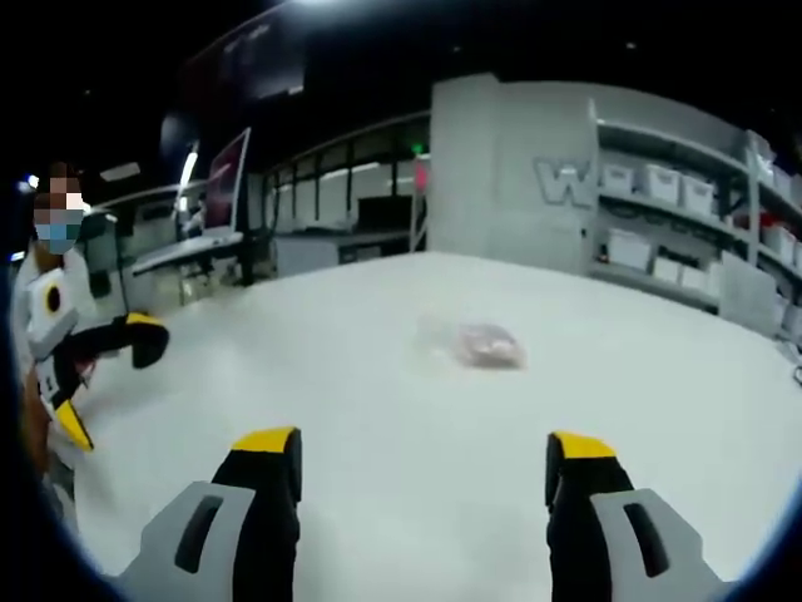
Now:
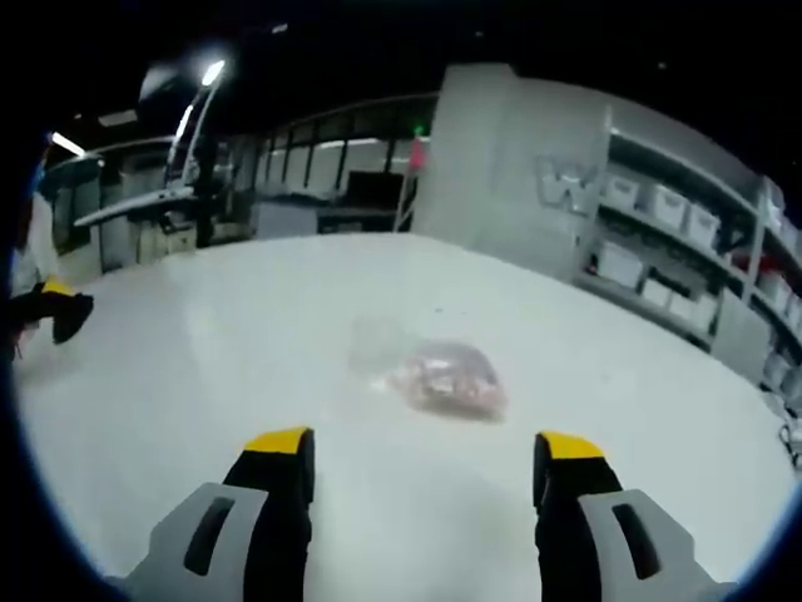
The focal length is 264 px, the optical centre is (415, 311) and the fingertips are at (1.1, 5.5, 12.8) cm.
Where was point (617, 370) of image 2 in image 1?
[633, 347]
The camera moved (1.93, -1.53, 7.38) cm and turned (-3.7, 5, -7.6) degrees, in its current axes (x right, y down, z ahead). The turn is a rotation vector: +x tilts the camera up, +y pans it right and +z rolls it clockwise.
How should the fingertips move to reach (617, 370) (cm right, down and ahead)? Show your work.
Match in image 1: (633, 347)
Lens distortion: too large to triangulate
Estimated depth: about 24.9 cm
Right of the camera: about 24.7 cm
Down from the camera: about 7.2 cm
Offset = (right, down, depth) - fingertips = (24.7, 7.2, 24.9) - (1.1, 5.5, 12.8) = (23.6, 1.7, 12.1) cm
Between the fingers? no
